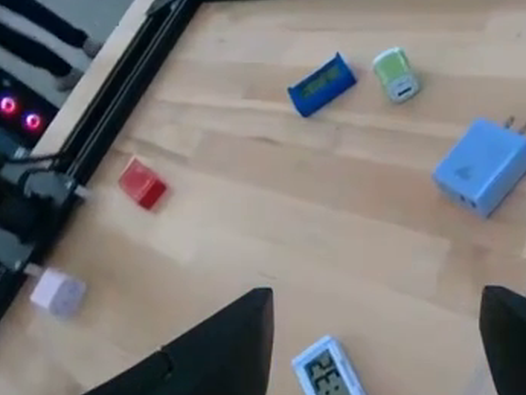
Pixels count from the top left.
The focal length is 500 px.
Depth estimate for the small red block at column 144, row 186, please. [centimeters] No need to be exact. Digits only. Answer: 53
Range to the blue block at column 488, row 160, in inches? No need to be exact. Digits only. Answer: 13
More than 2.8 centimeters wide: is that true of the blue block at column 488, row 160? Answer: Yes
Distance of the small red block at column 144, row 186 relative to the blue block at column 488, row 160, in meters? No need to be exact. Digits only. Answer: 0.37
